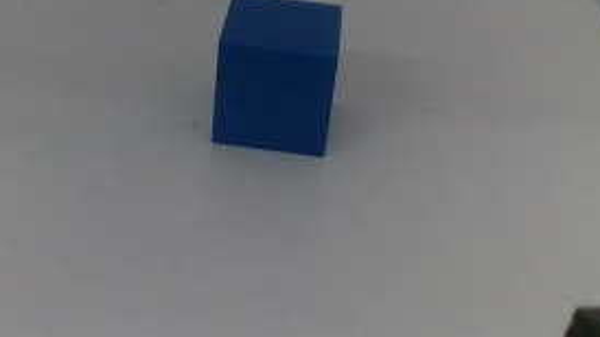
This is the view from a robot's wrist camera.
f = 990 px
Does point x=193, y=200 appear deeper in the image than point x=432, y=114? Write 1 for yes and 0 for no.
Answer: 0
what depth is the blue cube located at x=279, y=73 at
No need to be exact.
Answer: ~420 millimeters.
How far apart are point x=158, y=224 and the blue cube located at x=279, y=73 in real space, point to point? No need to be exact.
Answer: ~84 millimeters.
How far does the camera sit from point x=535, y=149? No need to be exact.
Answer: ~467 millimeters.
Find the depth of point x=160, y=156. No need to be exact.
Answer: ~428 millimeters.
